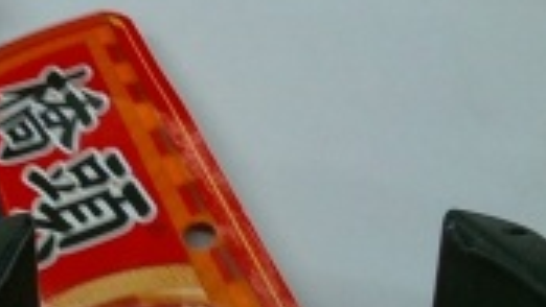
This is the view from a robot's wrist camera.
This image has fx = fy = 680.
what is distance of the point at (513, 258) to the camera

8.6 centimeters

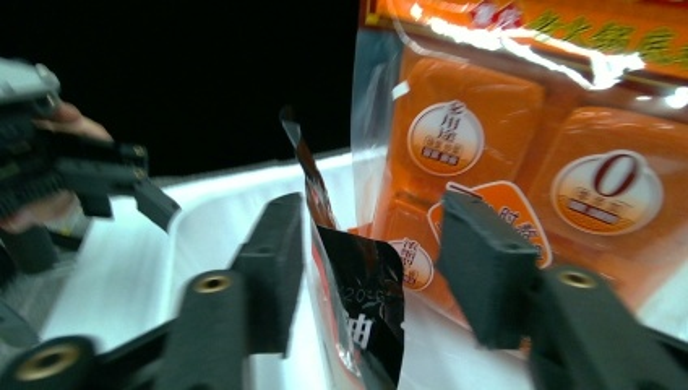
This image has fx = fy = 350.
what is distance of the point at (244, 124) to the camera

91.0 centimeters

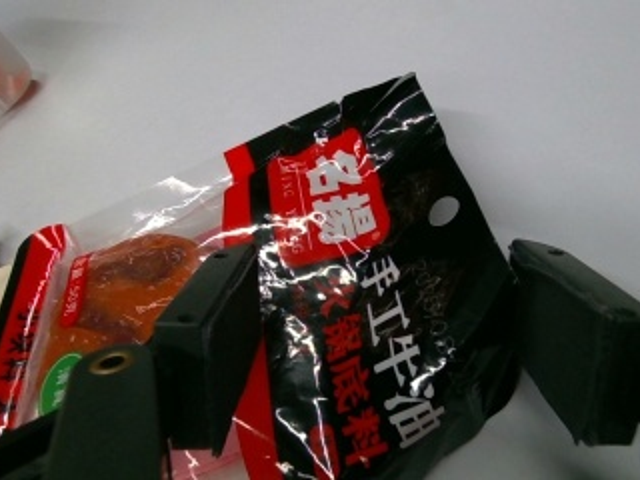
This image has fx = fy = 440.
what is distance of the point at (97, 191) to the camera

19.5 centimeters

